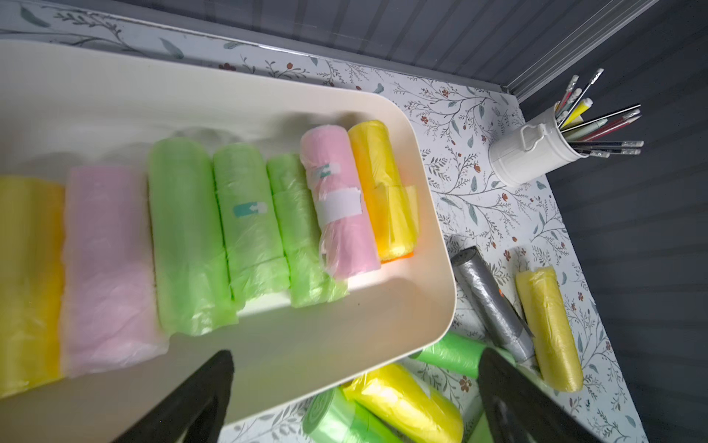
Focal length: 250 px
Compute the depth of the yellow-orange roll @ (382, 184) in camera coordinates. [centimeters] 24.0 cm
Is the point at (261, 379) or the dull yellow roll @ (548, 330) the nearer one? the point at (261, 379)
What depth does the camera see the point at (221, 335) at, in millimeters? 223 mm
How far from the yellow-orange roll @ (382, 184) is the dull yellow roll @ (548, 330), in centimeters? 32.9 cm
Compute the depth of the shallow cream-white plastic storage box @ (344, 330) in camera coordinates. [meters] 0.256 m
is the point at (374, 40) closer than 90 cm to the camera yes
